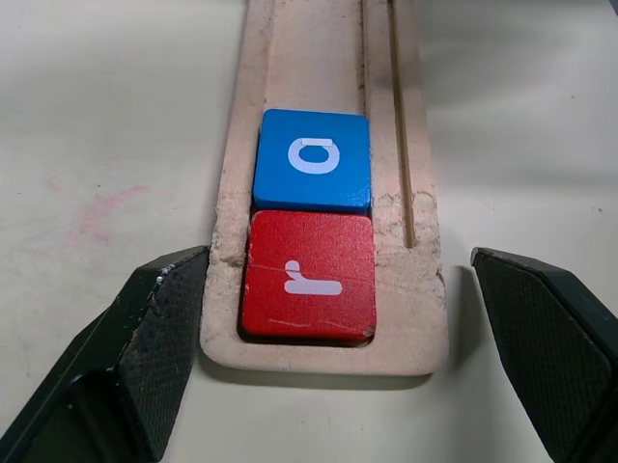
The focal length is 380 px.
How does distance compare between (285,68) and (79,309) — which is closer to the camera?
(79,309)

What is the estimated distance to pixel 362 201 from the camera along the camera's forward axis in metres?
0.10

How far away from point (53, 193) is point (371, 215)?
0.09 meters

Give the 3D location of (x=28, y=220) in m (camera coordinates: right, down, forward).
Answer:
(-0.076, -0.003, 0.101)

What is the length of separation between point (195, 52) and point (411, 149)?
0.08 meters

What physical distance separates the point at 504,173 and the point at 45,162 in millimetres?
137

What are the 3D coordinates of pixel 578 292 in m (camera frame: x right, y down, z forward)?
(0.050, 0.011, 0.069)

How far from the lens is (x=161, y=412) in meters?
0.07

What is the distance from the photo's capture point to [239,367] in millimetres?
85

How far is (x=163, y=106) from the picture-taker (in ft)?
0.39

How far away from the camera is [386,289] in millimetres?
93

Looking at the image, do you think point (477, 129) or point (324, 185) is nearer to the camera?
point (324, 185)

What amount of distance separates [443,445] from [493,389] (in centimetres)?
1.8

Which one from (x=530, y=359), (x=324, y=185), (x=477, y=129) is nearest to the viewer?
(x=530, y=359)

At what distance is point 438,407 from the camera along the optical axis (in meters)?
0.09

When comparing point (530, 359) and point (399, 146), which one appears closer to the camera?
point (530, 359)

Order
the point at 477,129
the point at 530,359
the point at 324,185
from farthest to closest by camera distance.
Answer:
the point at 477,129 > the point at 324,185 > the point at 530,359

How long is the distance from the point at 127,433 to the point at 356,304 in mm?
51

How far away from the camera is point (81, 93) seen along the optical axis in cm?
11.9

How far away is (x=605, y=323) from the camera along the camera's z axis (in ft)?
0.20

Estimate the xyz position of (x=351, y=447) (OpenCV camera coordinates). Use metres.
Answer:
(0.010, 0.048, 0.084)

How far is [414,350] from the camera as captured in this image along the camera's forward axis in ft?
0.29

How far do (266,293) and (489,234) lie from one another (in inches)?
2.57
